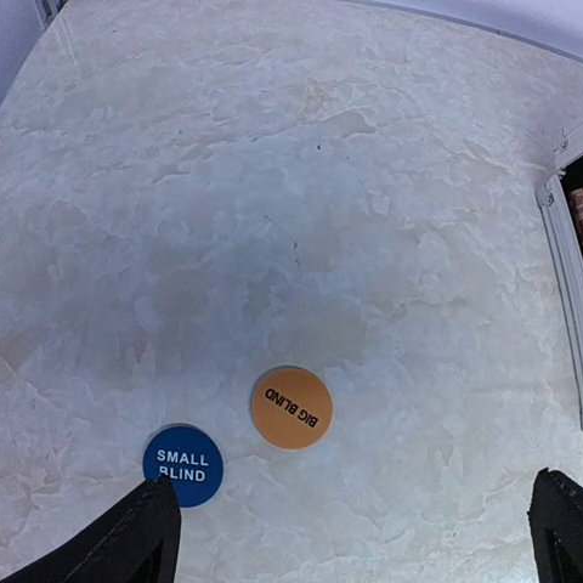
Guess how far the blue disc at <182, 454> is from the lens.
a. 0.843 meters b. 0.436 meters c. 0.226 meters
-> c. 0.226 meters
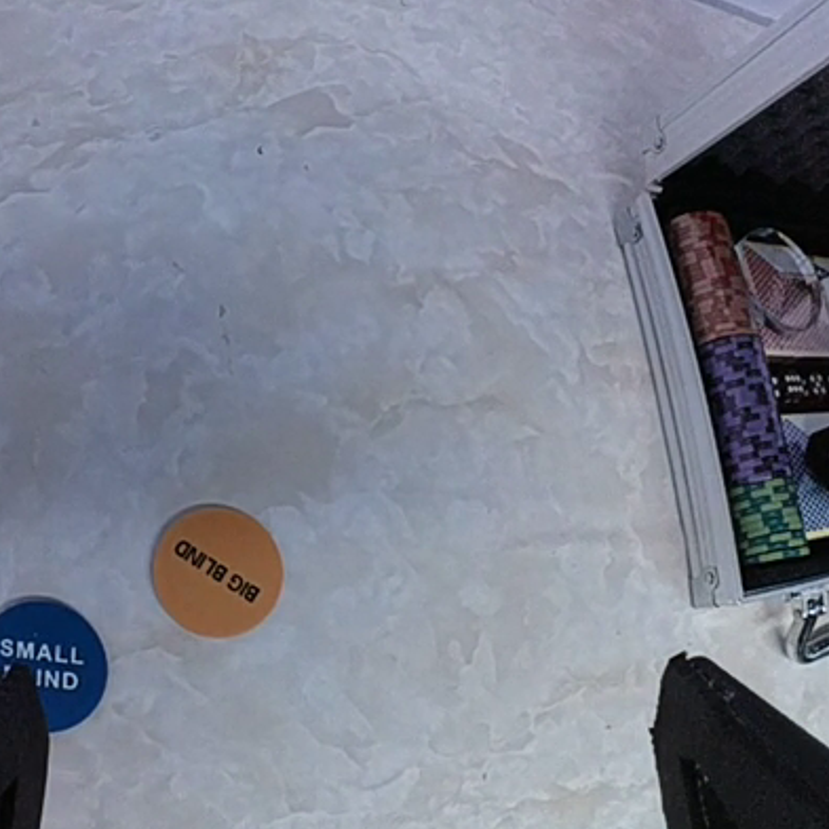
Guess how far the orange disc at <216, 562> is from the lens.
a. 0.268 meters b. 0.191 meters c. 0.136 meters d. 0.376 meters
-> a. 0.268 meters
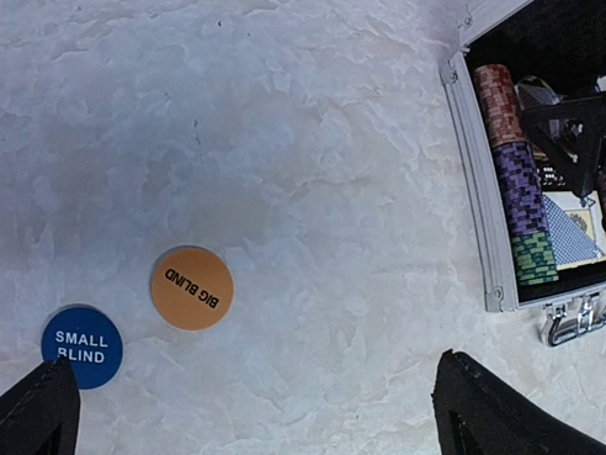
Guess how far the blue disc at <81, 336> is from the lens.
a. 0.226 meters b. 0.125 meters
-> a. 0.226 meters
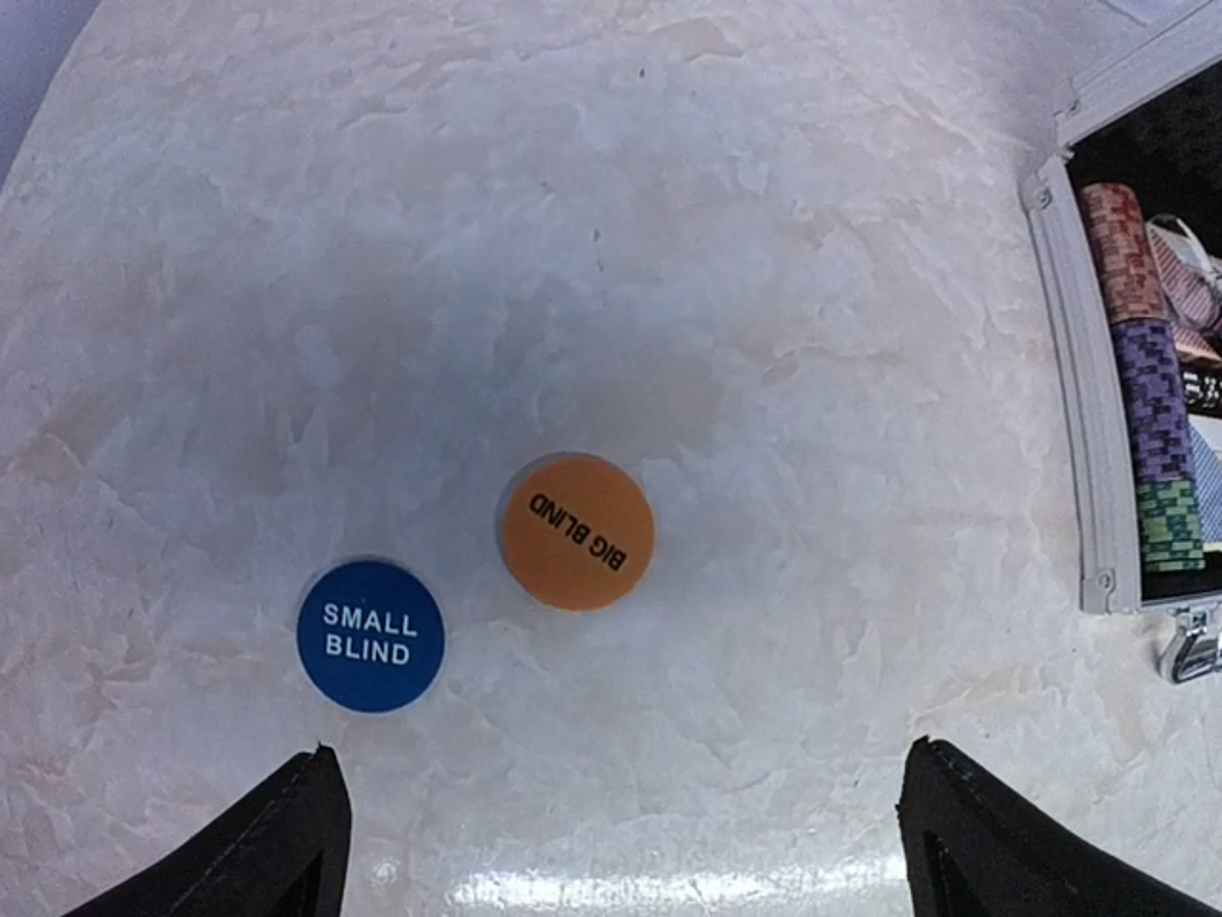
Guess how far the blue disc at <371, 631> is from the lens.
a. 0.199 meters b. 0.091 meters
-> a. 0.199 meters
